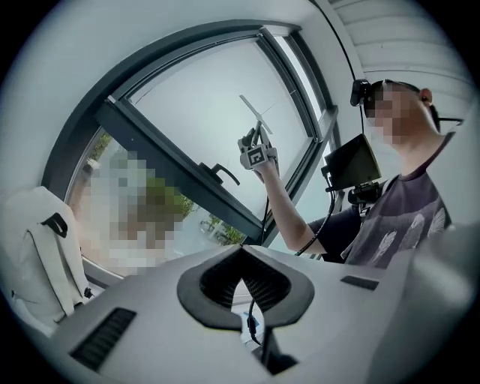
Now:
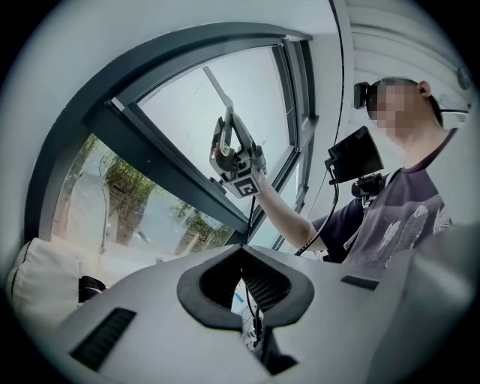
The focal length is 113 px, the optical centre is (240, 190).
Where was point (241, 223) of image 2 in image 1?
[254, 227]
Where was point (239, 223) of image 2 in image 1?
[251, 227]
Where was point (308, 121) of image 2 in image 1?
[326, 111]
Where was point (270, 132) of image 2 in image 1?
[276, 122]
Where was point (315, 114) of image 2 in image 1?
[332, 104]
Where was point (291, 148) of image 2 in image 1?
[310, 139]
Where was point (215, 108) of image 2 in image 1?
[202, 100]
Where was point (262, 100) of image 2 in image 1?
[258, 90]
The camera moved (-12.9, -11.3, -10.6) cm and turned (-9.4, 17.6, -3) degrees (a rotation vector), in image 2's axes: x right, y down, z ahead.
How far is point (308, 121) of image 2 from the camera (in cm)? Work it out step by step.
Match in image 1: (326, 111)
Lens distortion: too large to triangulate
Depth ≈ 109.8 cm
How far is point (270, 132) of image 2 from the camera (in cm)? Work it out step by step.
Match in image 1: (276, 122)
Lens distortion: too large to triangulate
Depth ≈ 65.0 cm
